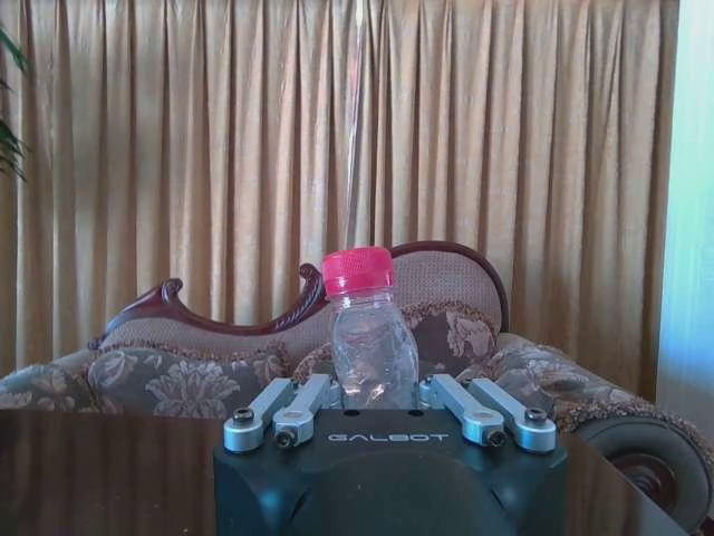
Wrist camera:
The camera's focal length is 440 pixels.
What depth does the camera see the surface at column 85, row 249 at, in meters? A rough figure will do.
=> 2.3
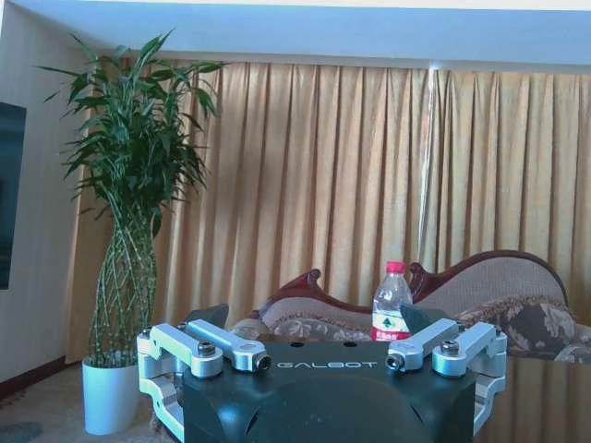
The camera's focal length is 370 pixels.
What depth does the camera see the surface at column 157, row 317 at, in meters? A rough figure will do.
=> 2.6
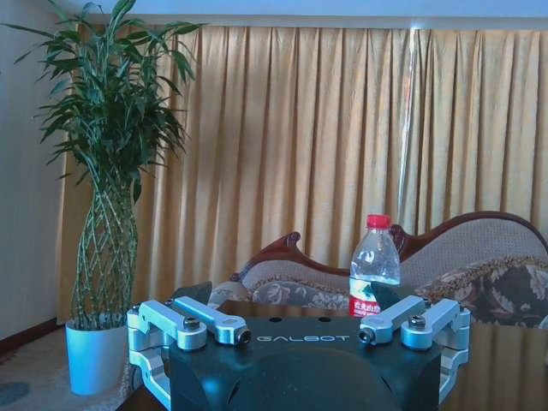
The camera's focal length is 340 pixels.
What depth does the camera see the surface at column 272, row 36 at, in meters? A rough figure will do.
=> 2.5
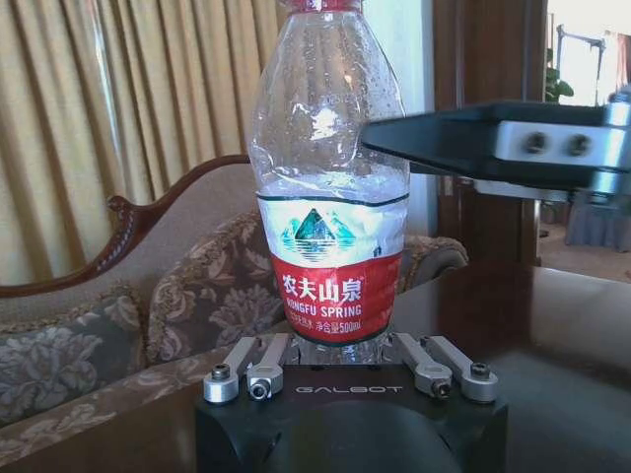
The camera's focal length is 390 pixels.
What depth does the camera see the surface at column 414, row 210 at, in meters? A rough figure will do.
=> 2.3
